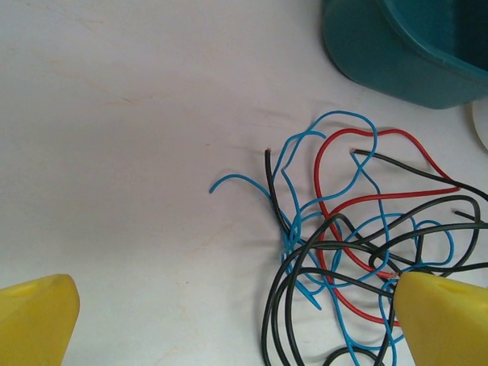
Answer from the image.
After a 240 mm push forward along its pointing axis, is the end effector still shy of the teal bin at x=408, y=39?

No

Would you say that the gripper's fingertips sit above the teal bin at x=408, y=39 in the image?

No.

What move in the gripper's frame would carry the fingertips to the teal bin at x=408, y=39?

The TCP reaches the teal bin at x=408, y=39 after a tool-frame translation of 9.6 cm right, 6.3 cm up and 12.0 cm forward.

